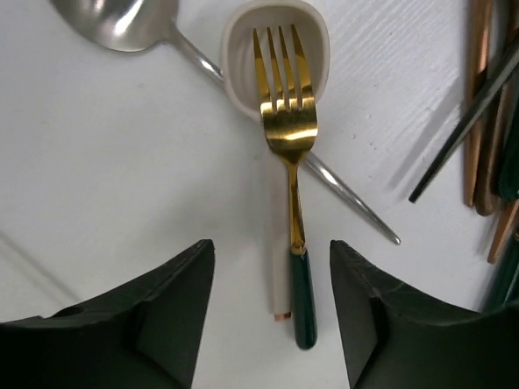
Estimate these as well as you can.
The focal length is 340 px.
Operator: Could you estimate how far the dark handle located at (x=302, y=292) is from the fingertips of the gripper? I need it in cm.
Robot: about 6.3 cm
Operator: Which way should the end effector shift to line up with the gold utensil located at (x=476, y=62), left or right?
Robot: right
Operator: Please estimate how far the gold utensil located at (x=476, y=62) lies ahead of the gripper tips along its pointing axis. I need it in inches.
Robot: about 2.8 in
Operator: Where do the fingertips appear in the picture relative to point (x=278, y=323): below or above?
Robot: above
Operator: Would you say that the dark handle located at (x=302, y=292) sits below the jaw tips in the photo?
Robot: yes
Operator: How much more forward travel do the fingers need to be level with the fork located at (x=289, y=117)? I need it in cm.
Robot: about 4.1 cm
